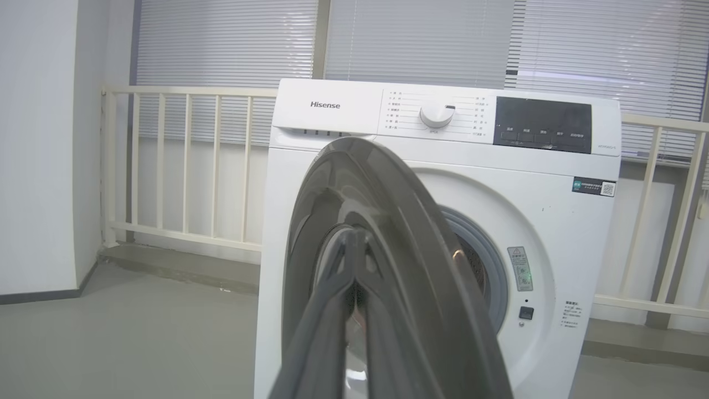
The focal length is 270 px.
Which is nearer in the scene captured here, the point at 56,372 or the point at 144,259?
the point at 56,372

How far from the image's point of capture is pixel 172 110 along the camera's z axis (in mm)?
1230

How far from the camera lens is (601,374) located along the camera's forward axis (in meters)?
1.030

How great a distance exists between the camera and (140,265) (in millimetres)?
1232

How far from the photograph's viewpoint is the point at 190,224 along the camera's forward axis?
1.264m

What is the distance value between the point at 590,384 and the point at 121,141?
227.4cm

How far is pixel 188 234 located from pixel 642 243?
2.063 meters

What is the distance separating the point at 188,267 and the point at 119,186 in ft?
1.869

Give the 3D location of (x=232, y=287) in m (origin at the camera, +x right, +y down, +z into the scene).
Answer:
(-0.531, 0.328, 1.183)

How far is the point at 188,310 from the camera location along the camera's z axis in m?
1.005

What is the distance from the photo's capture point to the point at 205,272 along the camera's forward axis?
120.5 cm

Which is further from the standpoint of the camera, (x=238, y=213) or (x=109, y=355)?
(x=238, y=213)

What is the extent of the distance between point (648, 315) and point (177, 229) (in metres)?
2.281

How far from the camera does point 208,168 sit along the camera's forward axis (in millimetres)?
1203

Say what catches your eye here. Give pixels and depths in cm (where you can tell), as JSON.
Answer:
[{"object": "white wall", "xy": [33, 144]}, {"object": "cream railing", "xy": [188, 161], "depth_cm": 121.0}]

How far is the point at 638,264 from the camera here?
1.173 meters

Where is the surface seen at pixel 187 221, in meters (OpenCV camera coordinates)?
(-0.776, 0.042, 1.254)
